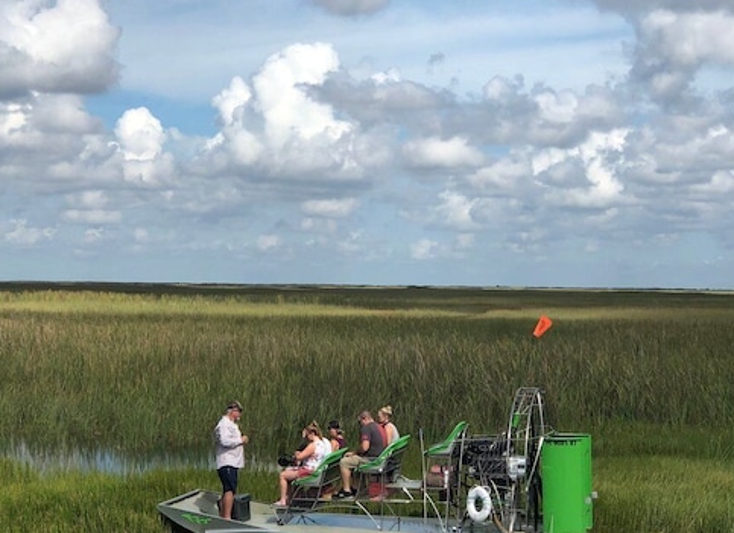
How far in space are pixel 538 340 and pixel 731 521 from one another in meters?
23.7

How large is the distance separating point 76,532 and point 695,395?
57.4ft

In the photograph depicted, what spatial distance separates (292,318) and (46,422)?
113ft

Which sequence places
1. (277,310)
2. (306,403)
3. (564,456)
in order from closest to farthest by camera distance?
(564,456)
(306,403)
(277,310)

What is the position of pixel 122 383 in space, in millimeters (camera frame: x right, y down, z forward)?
(-6301, 3014, 31591)

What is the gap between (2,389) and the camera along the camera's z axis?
31.1 meters

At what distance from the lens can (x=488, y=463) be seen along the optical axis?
15.3 meters

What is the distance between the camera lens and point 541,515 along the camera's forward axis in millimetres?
15600

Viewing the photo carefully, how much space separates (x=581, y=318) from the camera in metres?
68.2

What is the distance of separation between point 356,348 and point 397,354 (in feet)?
8.17

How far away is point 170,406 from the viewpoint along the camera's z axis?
94.7 ft

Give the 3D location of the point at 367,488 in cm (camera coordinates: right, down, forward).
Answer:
(0, 288, 1599)

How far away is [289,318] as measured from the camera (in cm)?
6174

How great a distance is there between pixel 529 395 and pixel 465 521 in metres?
1.94

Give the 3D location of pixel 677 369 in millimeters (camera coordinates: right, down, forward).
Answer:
(8131, 2710, 32427)

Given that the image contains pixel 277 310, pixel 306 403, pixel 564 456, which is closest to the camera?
pixel 564 456

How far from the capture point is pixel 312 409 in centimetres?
2862

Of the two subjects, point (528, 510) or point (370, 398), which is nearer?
point (528, 510)

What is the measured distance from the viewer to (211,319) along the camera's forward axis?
58.8 metres

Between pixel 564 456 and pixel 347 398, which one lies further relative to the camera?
pixel 347 398

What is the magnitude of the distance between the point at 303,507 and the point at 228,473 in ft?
3.69

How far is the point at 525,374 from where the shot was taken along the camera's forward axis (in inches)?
1272

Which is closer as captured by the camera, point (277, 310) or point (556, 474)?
point (556, 474)
